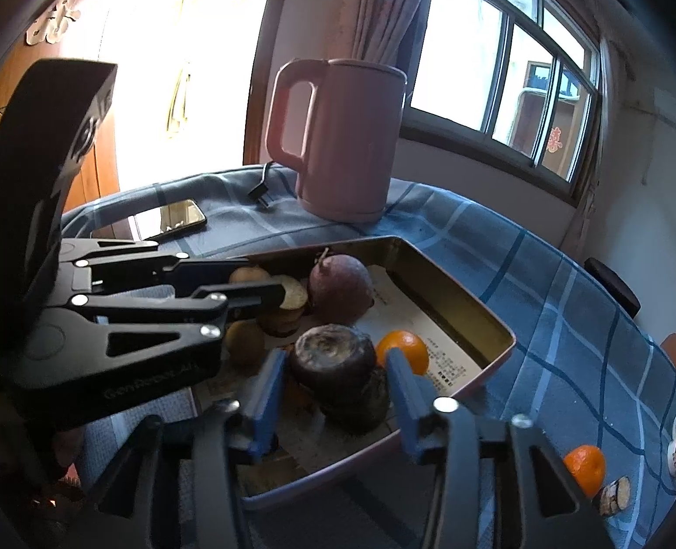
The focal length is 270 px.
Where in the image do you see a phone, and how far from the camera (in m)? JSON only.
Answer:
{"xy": [172, 219], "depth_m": 0.284}

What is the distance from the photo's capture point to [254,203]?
36.2cm

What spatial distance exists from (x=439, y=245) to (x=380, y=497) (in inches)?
12.17

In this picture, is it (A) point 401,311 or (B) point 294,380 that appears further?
(A) point 401,311

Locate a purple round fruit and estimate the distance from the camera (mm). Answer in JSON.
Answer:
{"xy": [341, 288], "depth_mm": 177}

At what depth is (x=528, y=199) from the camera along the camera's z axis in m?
1.379

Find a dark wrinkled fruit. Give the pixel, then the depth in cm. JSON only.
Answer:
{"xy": [332, 352], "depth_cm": 11.0}

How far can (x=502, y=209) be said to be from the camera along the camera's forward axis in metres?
1.382

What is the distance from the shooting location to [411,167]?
112.1cm

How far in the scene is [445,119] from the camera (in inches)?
41.75

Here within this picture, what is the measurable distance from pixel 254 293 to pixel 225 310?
0.025 metres

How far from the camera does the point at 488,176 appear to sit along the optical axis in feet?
4.033

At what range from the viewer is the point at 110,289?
10.2 cm

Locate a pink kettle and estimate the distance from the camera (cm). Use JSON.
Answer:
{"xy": [347, 136], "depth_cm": 31.0}

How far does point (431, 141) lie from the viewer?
1.056 m

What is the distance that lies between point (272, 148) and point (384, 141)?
6.02 inches

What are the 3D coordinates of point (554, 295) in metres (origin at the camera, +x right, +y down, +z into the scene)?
(0.293, 0.024, 0.274)

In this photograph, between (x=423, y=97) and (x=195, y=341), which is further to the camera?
(x=423, y=97)

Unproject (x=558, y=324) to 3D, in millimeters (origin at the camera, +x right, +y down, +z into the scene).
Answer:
(266, 57, 237)

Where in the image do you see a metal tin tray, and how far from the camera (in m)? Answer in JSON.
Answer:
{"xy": [469, 313], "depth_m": 0.192}

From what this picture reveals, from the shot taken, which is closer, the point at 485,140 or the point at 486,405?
the point at 486,405

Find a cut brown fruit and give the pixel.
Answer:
(290, 300)

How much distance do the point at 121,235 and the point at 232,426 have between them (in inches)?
12.00
